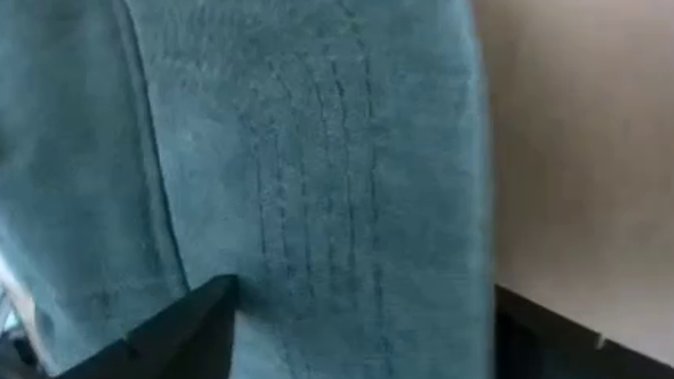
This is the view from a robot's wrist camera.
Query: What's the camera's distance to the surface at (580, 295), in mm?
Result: ~116 millimeters
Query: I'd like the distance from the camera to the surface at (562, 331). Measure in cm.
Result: ~7.9 centimeters
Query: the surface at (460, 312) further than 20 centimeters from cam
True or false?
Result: false
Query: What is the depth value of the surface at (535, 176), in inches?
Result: ~4.4 inches
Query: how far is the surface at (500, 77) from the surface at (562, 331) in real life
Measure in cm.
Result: ~5.3 centimeters
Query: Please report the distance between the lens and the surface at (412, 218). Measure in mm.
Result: ~90 millimeters
